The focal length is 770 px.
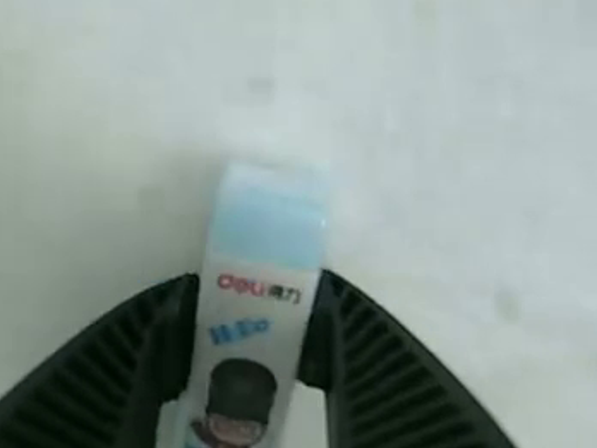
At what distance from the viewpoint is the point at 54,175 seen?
0.458ft

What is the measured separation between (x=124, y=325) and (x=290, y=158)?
44mm

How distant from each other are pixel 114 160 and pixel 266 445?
5.7cm

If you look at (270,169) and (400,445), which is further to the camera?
(270,169)

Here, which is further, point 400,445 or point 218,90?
point 218,90

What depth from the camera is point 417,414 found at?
99mm

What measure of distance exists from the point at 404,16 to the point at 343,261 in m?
0.048

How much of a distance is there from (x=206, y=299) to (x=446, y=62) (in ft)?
0.190

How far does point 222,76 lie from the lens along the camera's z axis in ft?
0.441

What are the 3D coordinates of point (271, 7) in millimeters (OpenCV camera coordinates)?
(-5, -37, 130)

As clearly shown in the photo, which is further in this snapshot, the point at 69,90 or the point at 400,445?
the point at 69,90

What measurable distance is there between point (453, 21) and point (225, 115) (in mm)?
43

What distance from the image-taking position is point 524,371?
0.523 ft

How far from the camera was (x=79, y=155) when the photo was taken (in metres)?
0.138

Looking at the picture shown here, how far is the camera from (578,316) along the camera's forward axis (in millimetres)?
155

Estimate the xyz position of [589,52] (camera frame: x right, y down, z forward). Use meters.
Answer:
(0.050, -0.030, 0.135)

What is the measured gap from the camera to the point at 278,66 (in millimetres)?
134

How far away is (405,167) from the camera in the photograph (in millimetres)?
142

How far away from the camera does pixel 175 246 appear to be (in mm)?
146

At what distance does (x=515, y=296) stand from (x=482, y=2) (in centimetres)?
5.7

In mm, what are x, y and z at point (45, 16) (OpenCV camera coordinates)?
(-43, -35, 128)
